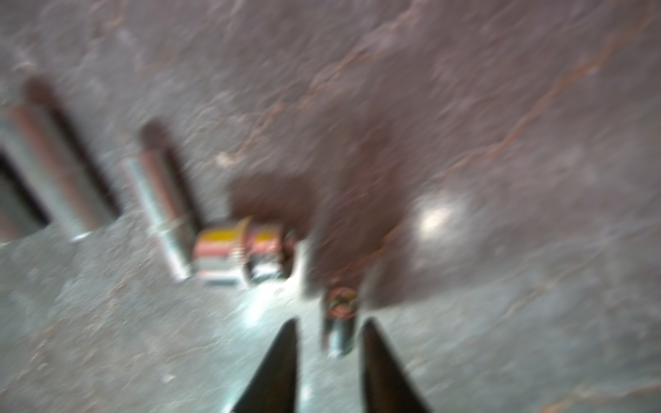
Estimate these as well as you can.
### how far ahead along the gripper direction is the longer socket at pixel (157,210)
0.013 meters or so.

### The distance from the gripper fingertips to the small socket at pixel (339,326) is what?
0.008 meters away.

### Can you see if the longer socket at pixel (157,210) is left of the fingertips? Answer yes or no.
Yes.

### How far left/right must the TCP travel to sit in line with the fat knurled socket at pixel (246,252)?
My estimate is 0.027 meters left.

